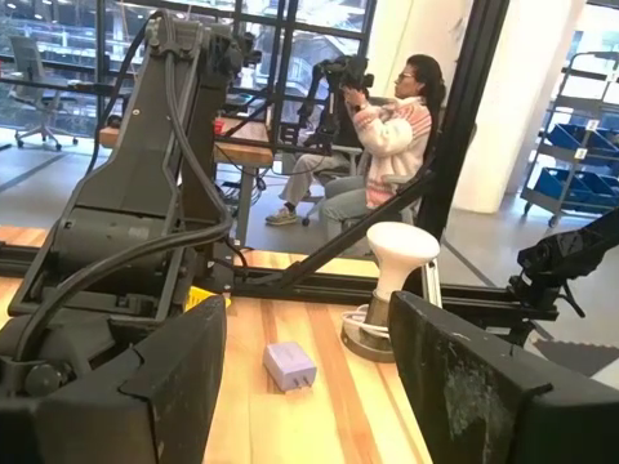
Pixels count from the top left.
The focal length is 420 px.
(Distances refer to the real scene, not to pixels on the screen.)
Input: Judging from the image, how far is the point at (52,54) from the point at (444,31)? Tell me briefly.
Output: It comes to 3.662 m.
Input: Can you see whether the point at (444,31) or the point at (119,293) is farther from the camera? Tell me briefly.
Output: The point at (444,31) is farther.
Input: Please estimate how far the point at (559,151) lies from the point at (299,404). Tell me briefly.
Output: Looks like 4.629 m.
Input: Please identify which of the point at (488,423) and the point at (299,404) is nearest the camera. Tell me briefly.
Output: Looks like the point at (488,423).
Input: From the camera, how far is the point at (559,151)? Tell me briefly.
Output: It's roughly 4.280 m from the lens.
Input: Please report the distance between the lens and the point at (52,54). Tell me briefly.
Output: The depth is 3.748 m.
